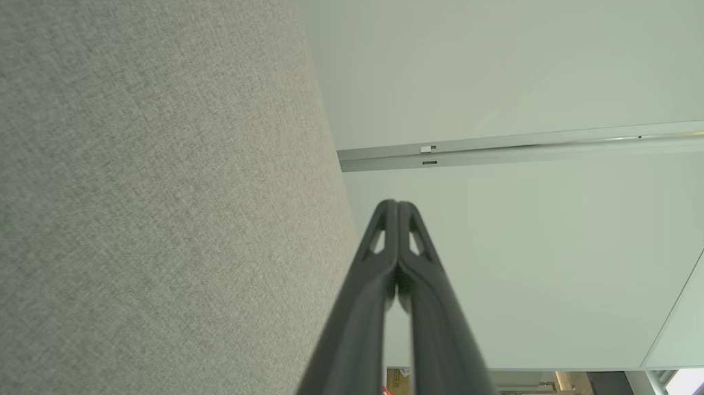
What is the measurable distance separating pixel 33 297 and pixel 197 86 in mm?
112

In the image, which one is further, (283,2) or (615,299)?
(615,299)

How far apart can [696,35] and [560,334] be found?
2.985ft

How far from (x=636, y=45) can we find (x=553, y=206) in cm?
38.3

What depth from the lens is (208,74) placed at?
18.4 cm

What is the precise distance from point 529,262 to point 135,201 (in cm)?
96.7

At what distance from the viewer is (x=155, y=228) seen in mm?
155

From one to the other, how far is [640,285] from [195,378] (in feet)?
3.780

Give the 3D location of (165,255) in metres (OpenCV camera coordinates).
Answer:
(-0.085, 0.027, 0.159)

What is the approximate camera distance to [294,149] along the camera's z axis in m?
0.273

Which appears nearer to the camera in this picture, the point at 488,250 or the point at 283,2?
the point at 283,2

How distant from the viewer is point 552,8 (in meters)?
0.550

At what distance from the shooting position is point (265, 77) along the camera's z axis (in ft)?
0.776

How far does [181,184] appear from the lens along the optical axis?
0.167 m

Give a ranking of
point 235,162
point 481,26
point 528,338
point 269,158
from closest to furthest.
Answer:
1. point 235,162
2. point 269,158
3. point 481,26
4. point 528,338

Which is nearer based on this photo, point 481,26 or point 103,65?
point 103,65

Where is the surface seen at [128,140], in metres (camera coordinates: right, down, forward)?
(-0.091, -0.023, 0.143)

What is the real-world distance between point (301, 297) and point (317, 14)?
56.6 centimetres

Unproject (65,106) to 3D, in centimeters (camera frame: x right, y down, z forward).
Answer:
(-10.0, -3.2, 12.1)

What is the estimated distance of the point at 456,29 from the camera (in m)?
0.602

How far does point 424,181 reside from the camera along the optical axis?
0.814m

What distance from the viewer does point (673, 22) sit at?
0.530 metres

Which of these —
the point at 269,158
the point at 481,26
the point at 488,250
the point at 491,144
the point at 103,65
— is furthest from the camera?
the point at 488,250
